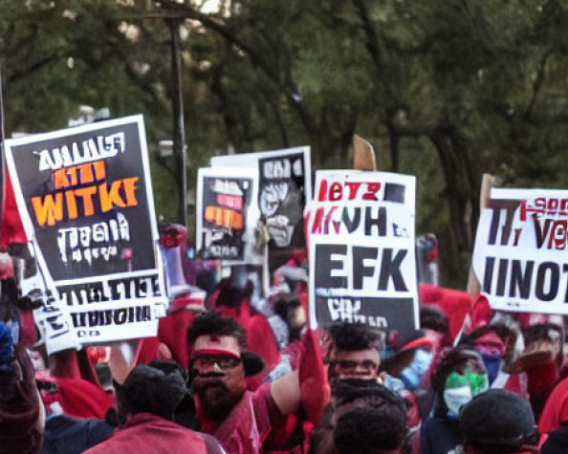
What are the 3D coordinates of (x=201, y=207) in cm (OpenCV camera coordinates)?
(-71, -16, 1476)

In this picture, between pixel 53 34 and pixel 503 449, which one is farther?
pixel 53 34

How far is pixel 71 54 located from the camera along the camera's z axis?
1123 inches

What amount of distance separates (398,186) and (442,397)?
7.02ft

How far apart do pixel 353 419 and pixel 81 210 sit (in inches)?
150

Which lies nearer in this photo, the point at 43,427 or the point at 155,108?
the point at 43,427

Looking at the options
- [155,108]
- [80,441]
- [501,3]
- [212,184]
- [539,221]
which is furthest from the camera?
[155,108]

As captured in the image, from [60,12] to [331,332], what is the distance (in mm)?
19745

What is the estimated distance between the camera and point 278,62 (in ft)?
93.8

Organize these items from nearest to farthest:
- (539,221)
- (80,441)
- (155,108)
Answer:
(80,441)
(539,221)
(155,108)

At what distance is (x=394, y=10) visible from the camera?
86.8 feet

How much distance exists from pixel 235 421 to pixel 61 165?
6.79ft

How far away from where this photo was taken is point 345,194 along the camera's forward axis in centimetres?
976

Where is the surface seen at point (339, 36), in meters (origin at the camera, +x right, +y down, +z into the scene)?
(0.88, -2.98, 27.12)

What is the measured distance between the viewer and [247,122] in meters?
30.5

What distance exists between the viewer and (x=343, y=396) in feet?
18.1

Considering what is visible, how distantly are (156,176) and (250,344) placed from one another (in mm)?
21034

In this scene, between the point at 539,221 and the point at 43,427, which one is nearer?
the point at 43,427

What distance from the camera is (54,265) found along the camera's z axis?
817 centimetres

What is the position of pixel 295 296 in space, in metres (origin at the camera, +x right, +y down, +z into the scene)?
(0.10, 0.57, 14.06)

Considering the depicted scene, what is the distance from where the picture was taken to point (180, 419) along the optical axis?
618 centimetres

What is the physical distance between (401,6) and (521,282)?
16352 millimetres

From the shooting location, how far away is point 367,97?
2687 cm
